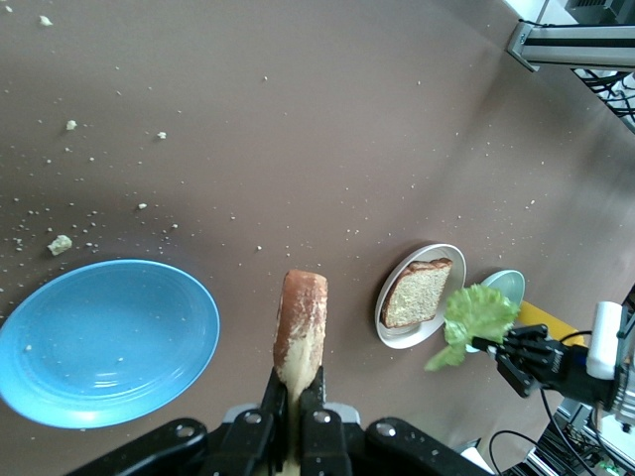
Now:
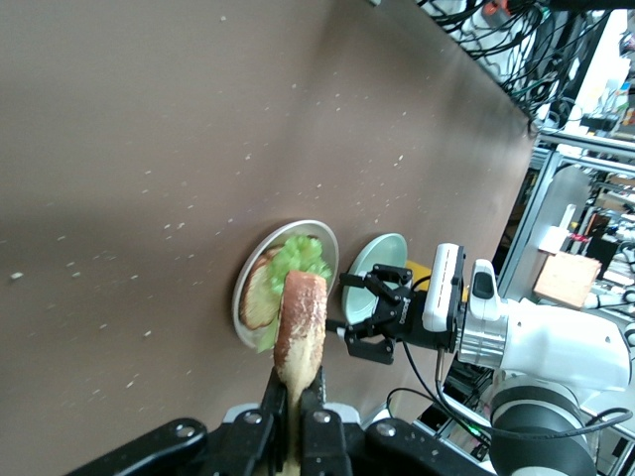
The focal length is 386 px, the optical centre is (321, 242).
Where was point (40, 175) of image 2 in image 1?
[288, 182]
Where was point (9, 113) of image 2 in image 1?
[285, 141]
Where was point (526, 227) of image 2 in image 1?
out of view
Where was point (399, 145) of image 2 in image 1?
[533, 190]
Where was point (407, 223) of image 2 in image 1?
[528, 264]
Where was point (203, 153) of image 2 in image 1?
[384, 179]
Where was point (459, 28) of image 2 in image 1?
[609, 89]
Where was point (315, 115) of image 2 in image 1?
[468, 158]
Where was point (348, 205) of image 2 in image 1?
[479, 238]
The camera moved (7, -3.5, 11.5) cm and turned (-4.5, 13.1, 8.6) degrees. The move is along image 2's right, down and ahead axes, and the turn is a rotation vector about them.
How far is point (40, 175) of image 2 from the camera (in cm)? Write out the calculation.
In image 1: (288, 182)
Lens distortion: small
Without the rotation = (288, 182) rotated by (4.5, -13.1, -8.6) degrees = (183, 160)
Parallax in x = 183 − 40 = 143 px
Pixels from centre = 183 − 321 = -138 px
Depth = (focal length × move right − pixels from centre × move ahead) / parallax = (386 × 7 − (-138) × 11.5) / 143 = (2702 − (-1587)) / 143 = 4289 / 143 = 30.0 cm
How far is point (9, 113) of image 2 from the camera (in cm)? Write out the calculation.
In image 1: (285, 141)
Lens distortion: small
Without the rotation = (285, 141) rotated by (4.5, -13.1, -8.6) degrees = (172, 115)
Parallax in x = 172 − 9 = 163 px
Pixels from centre = 172 − 321 = -149 px
Depth = (focal length × move right − pixels from centre × move ahead) / parallax = (386 × 7 − (-149) × 11.5) / 163 = (2702 − (-1713.5)) / 163 = 4415.5 / 163 = 27.1 cm
